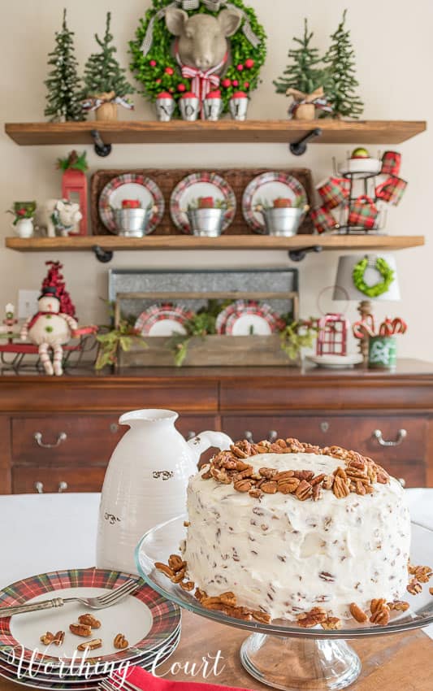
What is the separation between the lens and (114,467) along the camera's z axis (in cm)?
97

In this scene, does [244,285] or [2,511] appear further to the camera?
[244,285]

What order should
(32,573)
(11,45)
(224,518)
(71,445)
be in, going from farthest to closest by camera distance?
(11,45) > (71,445) > (32,573) > (224,518)

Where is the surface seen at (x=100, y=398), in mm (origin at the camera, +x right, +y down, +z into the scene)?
(-405, 185, 2447)

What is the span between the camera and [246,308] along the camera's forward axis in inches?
115

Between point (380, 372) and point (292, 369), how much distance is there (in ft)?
1.11

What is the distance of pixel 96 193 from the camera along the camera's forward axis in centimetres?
296

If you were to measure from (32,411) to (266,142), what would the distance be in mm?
1495

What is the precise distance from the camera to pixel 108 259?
118 inches

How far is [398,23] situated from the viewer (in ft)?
9.85

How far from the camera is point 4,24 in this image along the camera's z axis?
2.95 m

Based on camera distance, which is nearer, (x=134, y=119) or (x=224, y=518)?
(x=224, y=518)

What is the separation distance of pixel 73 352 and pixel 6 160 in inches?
33.8

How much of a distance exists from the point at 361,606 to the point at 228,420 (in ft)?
5.58

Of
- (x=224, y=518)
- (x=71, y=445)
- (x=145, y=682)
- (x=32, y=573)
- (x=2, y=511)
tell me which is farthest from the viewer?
(x=71, y=445)

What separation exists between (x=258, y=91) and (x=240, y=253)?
69cm

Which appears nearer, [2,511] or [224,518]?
[224,518]

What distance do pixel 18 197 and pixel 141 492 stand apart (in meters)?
2.32

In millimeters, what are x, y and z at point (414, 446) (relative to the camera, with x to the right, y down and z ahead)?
(708, 361, 2508)

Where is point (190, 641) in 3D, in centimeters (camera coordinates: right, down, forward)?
(-3, 34, 80)

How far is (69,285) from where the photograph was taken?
3.01 metres

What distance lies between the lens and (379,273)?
9.25ft

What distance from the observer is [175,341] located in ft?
9.05
